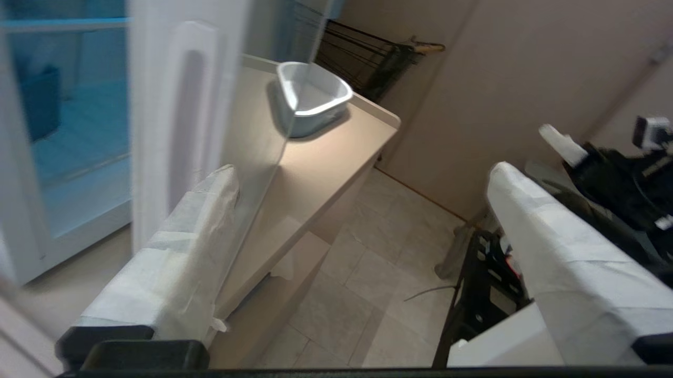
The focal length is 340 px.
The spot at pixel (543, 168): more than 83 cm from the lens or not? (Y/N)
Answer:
Y.
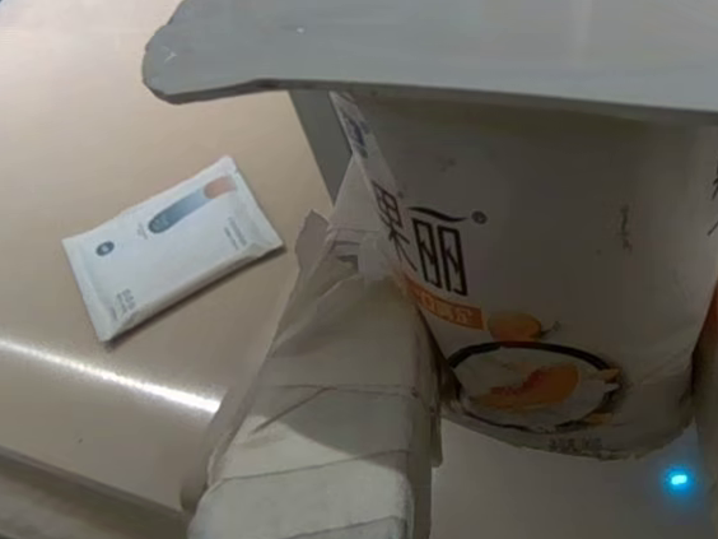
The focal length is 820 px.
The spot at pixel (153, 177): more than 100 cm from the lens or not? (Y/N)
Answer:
N.
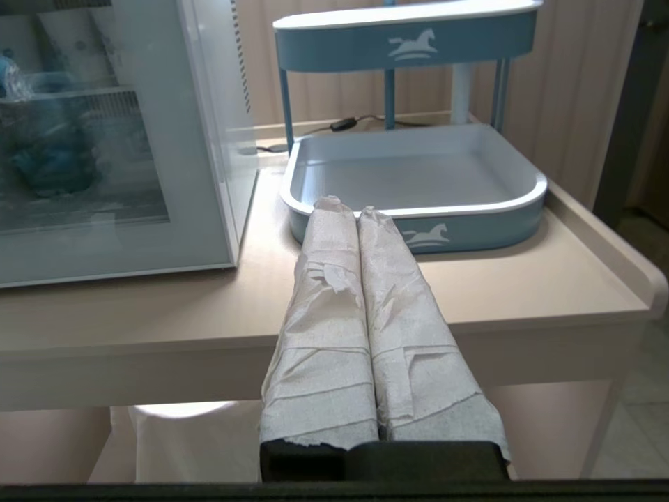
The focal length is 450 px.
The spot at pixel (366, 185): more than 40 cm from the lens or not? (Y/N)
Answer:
Y.
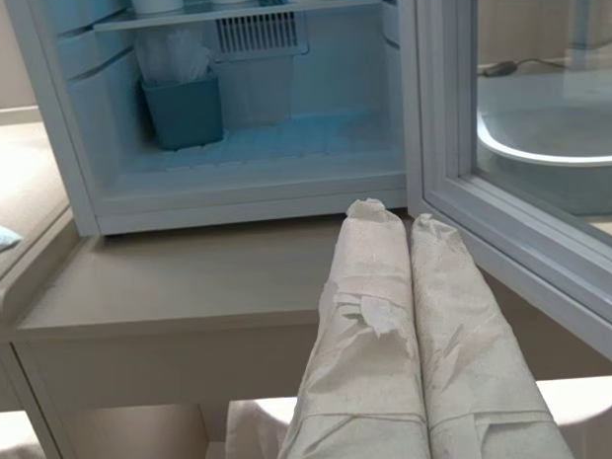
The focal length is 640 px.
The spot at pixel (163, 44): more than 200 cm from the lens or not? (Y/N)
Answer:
N.
